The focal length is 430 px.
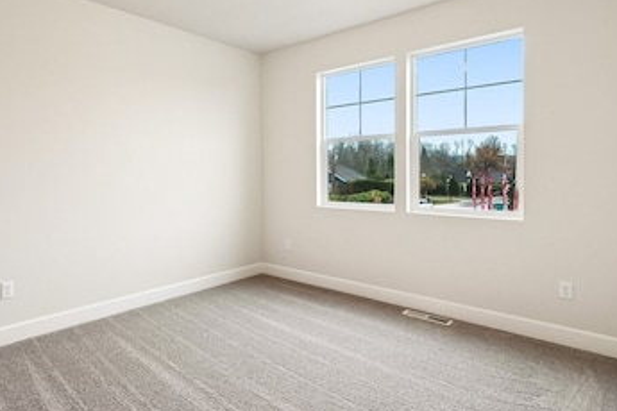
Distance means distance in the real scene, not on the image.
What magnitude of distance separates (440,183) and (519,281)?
91 cm

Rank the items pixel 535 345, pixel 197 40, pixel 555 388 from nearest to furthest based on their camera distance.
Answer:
1. pixel 555 388
2. pixel 535 345
3. pixel 197 40

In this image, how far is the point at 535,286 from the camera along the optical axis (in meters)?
3.41

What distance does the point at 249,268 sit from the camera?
4.79m

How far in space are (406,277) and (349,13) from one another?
2.36 meters

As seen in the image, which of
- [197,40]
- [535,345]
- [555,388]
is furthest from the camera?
[197,40]

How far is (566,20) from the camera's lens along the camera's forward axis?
3095 millimetres

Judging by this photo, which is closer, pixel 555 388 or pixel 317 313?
pixel 555 388

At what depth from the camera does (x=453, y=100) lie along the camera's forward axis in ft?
12.1

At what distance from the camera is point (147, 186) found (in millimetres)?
3636

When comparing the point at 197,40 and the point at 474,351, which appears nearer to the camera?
the point at 474,351

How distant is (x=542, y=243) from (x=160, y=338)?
2784 millimetres

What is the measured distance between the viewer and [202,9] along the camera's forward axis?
3.38m

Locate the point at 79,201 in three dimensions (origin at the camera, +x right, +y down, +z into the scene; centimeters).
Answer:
(-182, -4, 312)

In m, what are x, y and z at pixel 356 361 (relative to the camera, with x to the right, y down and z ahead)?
(0.26, 0.96, 2.91)

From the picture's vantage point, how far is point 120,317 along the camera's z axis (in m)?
3.38

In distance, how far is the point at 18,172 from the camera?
2726 millimetres

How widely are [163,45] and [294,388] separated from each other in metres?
3.03

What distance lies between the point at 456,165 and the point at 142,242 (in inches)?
108

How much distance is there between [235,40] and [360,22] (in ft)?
4.18

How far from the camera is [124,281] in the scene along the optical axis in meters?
3.51

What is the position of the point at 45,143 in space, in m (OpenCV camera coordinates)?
(-1.97, -0.46, 2.86)

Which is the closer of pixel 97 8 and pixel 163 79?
pixel 97 8
